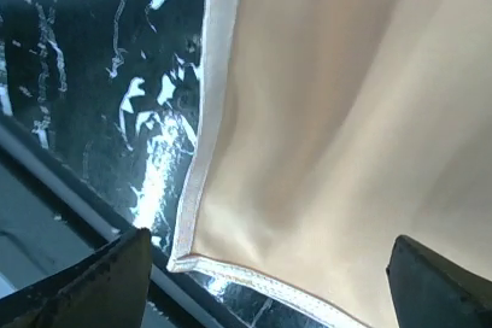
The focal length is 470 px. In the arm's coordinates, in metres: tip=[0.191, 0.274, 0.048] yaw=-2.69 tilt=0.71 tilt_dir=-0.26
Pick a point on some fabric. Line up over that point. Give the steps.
Fabric: at (427, 57)
Spot straight below the gripper: (322, 198)
Offset right in the picture ~ 0.034 m
Offset up in the picture ~ 0.056 m
Picture right, in the arm's axes = (cos(yaw), sin(yaw)) = (cos(-2.69), sin(-2.69)) = (-0.900, -0.436)
Picture up, in the arm's axes = (-sin(yaw), cos(yaw)) = (0.436, -0.900)
Move = offset right * picture right + offset up * picture up = 0.034 * (-0.900, -0.436) + 0.056 * (0.436, -0.900) = (-0.006, -0.065) m
New position = tip + move = (0.191, 0.274) + (-0.006, -0.065) = (0.185, 0.209) m
Length of the move = sqrt((-0.006)**2 + (-0.065)**2) = 0.065 m
Already lined up (within 0.02 m)? 0.065 >= 0.02, so no
